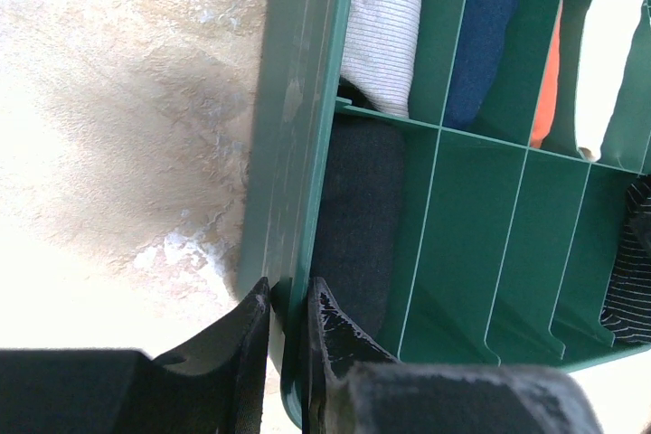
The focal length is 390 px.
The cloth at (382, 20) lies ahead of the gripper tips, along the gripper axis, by 8cm.
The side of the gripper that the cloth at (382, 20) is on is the right.
